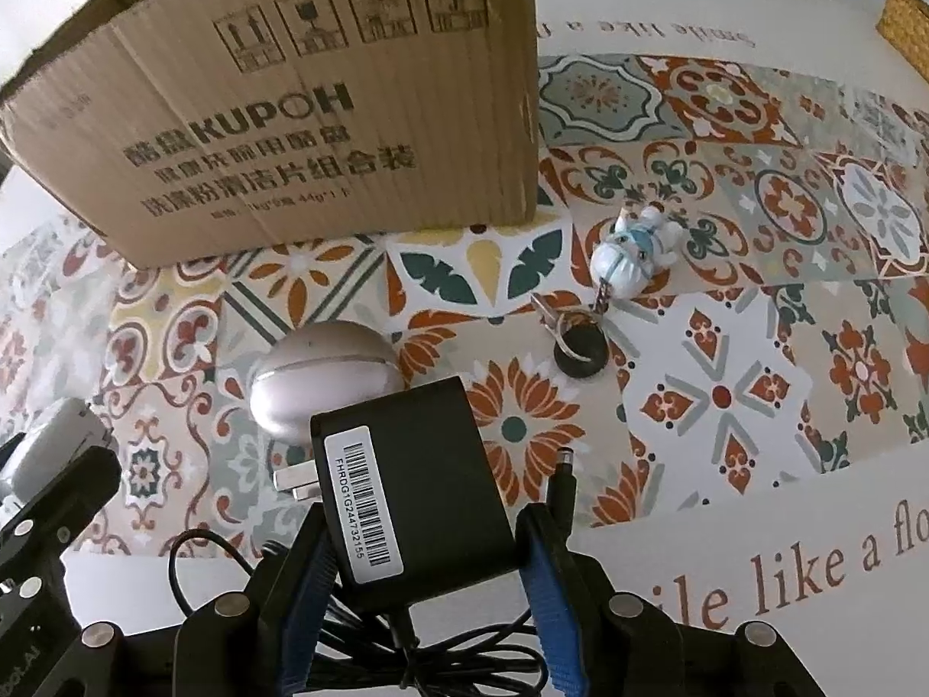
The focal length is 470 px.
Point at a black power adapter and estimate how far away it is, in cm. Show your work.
Location: (419, 524)
Edge pixels: (382, 396), (436, 595)
Size in pixels = √((436 - 382)² + (595 - 396)²) = 206 px
True size ≈ 4.8 cm
Depth = focal length × true size / size in pixels = 470 × 4.8 / 206 = 11.0 cm
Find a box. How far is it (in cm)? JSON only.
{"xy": [325, 62], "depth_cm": 12.0}
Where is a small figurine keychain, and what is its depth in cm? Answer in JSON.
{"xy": [643, 244], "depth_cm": 17.0}
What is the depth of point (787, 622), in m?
0.136
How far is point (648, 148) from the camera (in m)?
0.215
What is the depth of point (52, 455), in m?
0.115
